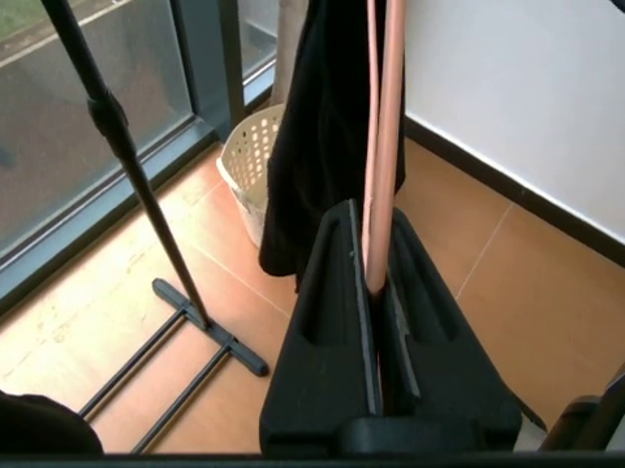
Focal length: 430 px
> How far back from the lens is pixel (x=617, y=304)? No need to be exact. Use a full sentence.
The estimated depth of pixel (x=617, y=304) from the camera is 1.3 m.
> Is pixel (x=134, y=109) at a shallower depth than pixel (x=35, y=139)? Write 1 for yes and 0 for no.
0
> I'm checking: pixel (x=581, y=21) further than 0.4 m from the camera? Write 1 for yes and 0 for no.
1
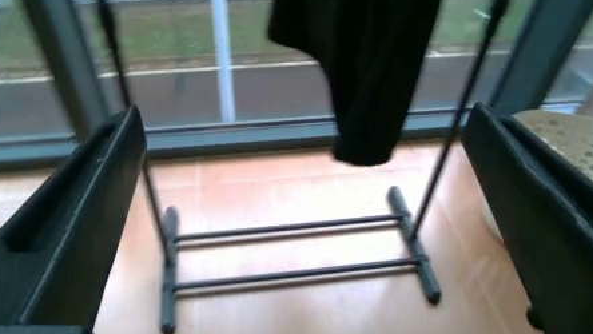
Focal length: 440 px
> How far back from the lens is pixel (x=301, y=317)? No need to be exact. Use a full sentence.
The estimated depth of pixel (x=301, y=317) from the camera is 1.3 m.
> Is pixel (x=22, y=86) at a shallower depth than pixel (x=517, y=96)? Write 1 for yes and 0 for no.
1
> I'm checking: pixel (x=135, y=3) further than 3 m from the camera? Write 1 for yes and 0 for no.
0
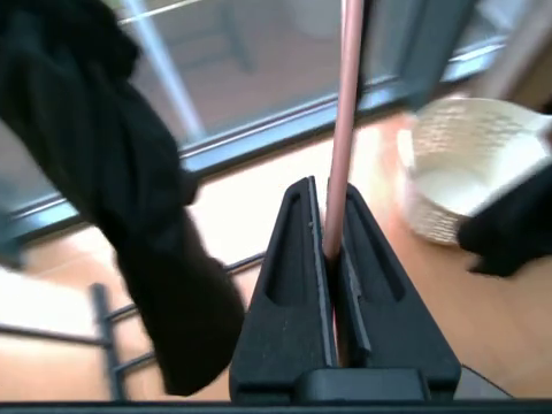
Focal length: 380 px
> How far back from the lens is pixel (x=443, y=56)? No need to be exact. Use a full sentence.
The estimated depth of pixel (x=443, y=56) from the camera is 1.1 m.
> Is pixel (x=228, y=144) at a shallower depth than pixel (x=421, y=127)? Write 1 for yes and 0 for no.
0
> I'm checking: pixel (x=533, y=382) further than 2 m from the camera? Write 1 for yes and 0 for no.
0
